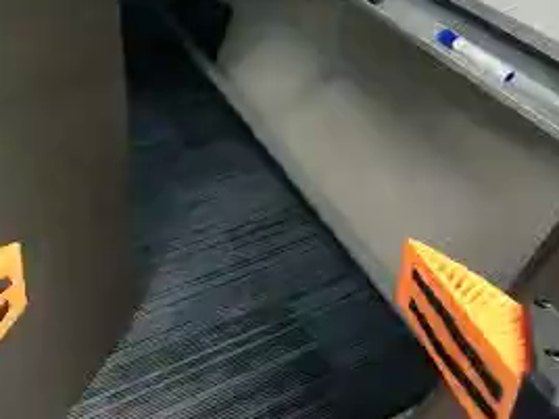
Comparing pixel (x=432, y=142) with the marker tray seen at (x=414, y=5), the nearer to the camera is the marker tray seen at (x=414, y=5).
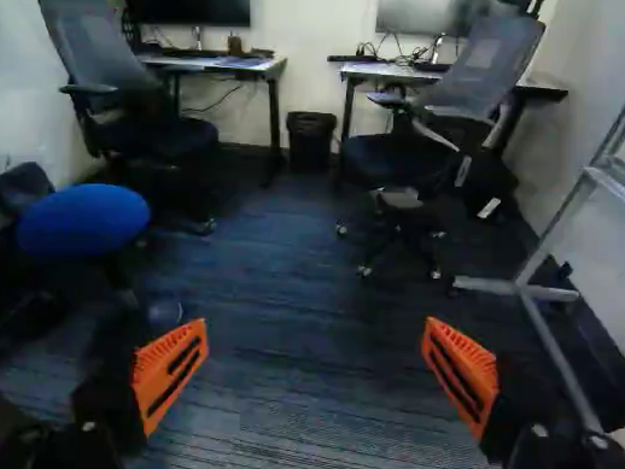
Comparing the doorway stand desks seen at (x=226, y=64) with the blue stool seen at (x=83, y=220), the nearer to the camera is the blue stool.
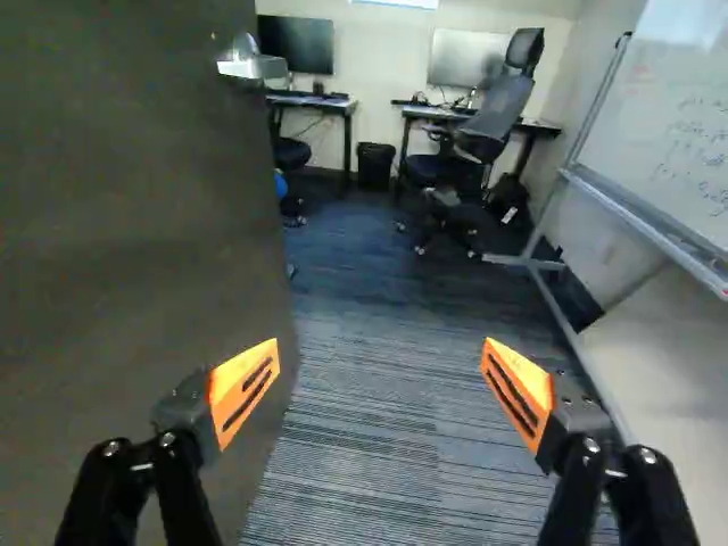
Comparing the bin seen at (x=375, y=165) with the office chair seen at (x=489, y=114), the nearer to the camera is the office chair.
